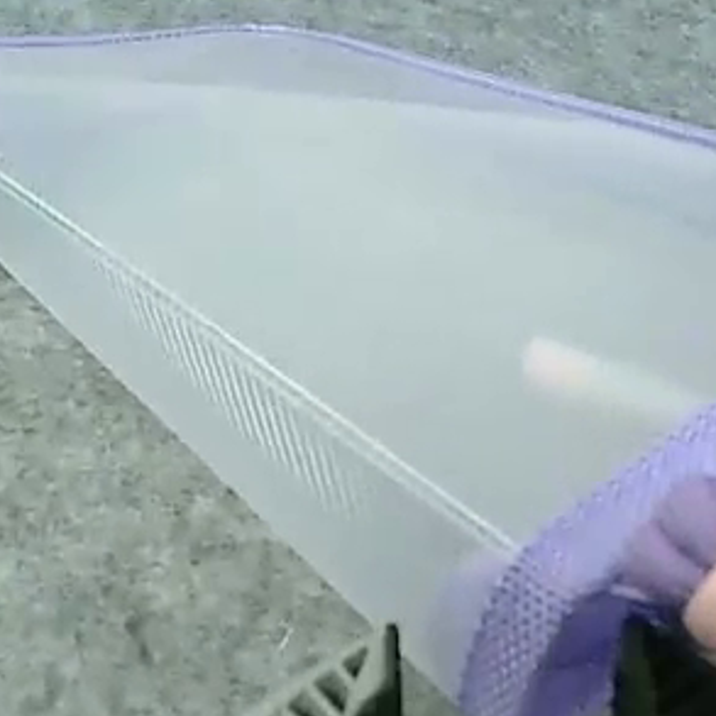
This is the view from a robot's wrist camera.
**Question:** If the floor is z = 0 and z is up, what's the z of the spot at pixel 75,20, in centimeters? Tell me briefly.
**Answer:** Relative to the floor, the height of the spot at pixel 75,20 is 0.0cm.

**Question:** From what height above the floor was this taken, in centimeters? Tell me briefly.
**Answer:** The lens's height over the floor is 20.2cm.

